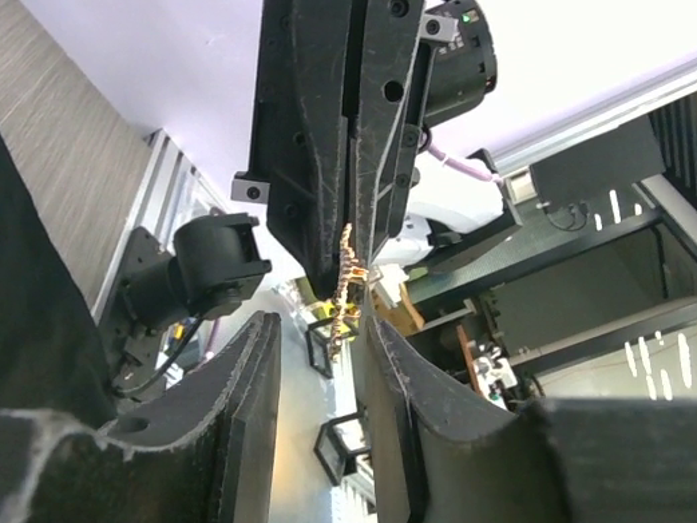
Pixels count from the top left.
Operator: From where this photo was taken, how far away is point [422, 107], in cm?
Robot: 22.0 centimeters, roughly.
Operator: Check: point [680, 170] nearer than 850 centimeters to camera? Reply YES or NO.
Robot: YES
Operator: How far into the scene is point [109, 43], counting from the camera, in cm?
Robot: It's roughly 63.5 centimeters from the lens.
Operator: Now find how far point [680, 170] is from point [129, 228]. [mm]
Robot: They're about 4576 millimeters apart.
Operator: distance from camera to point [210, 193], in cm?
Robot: Roughly 79.9 centimeters.
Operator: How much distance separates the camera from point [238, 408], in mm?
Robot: Approximately 81 millimeters.
